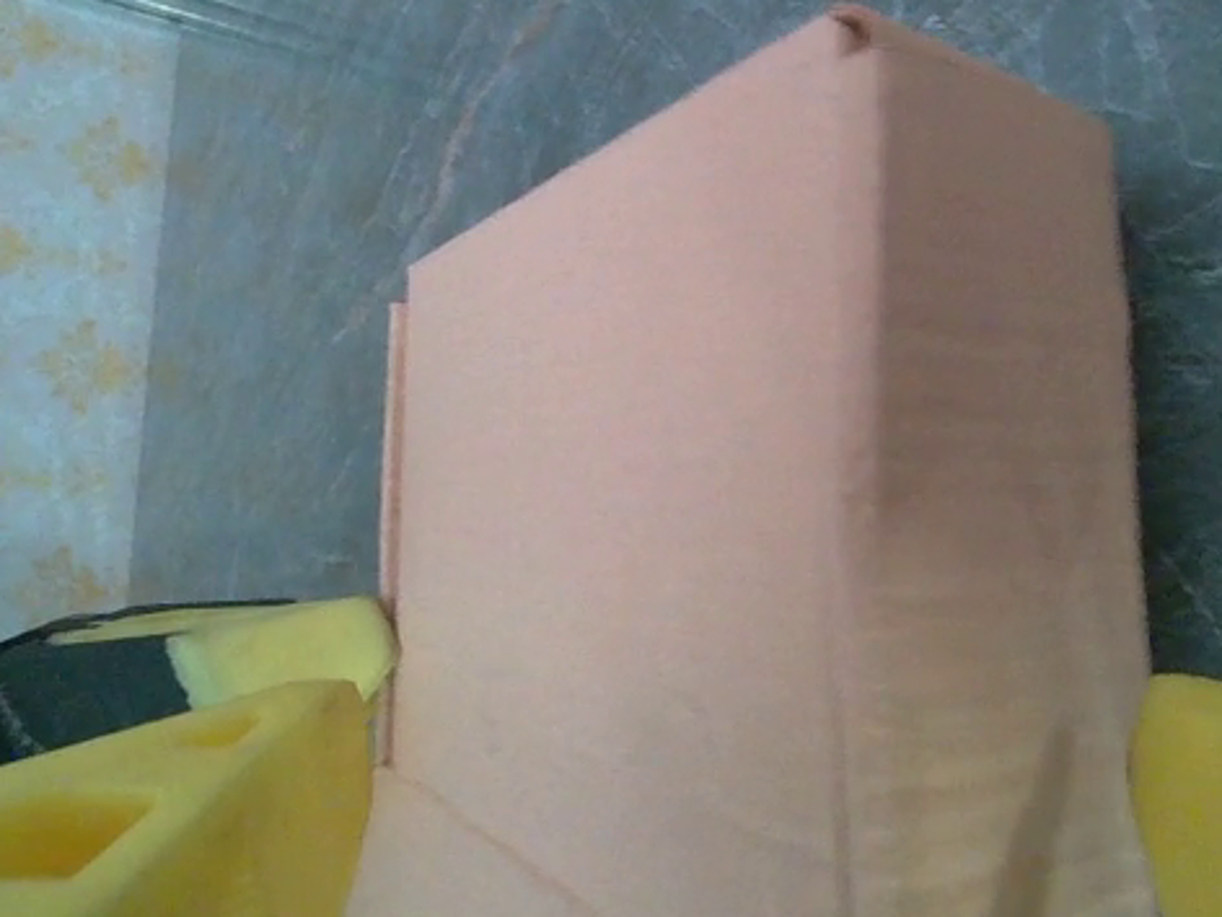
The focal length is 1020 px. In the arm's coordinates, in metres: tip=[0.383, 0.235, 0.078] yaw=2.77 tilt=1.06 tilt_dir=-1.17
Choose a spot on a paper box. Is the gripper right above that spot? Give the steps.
Paper box: pixel (762, 521)
Going straight down, the gripper lands at: (786, 720)
Error right in the image ~ -0.002 m
Error up in the image ~ 0.019 m
Image right, in the arm's axes = (cos(yaw), sin(yaw)) = (cos(2.77), sin(2.77)) = (-0.932, 0.363)
Image up, in the arm's axes = (-sin(yaw), cos(yaw)) = (-0.363, -0.932)
Move = error right * image right + error up * image up = -0.002 * (-0.932, 0.363) + 0.019 * (-0.363, -0.932) = (-0.005, -0.018) m
Target = tip + move = (0.383, 0.235) + (-0.005, -0.018) = (0.378, 0.217) m
Length of the move = sqrt((-0.005)**2 + (-0.018)**2) = 0.019 m
Lined up (within 0.02 m)? 0.019 < 0.02, so yes
